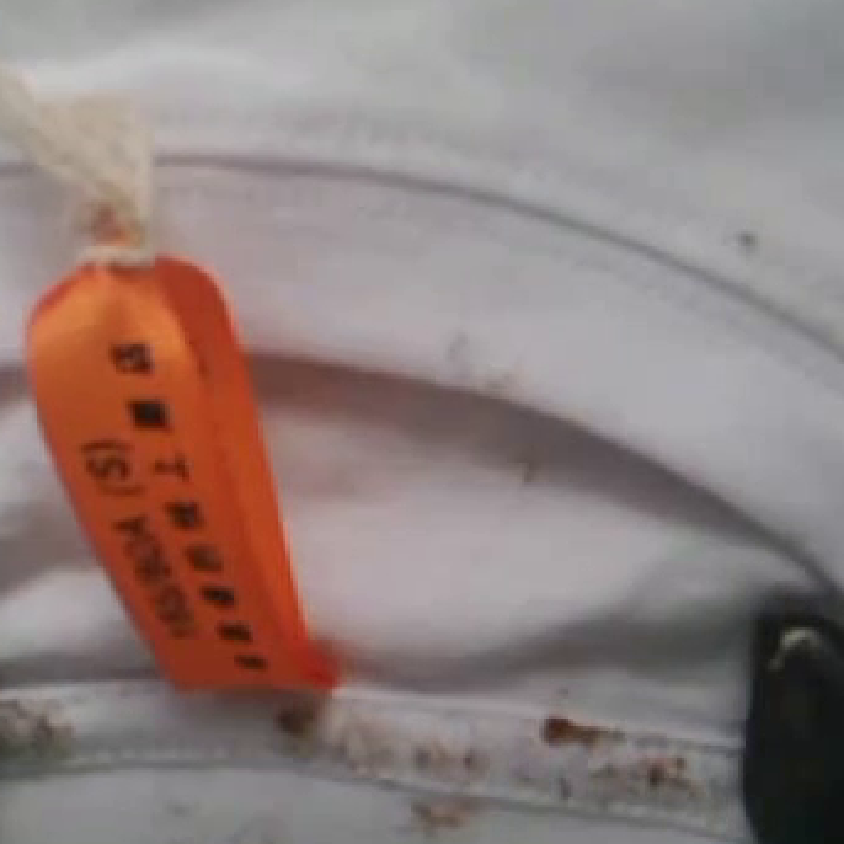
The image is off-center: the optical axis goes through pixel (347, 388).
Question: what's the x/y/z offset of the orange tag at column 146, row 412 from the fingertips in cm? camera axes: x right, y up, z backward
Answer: (-1.8, 3.0, 2.4)

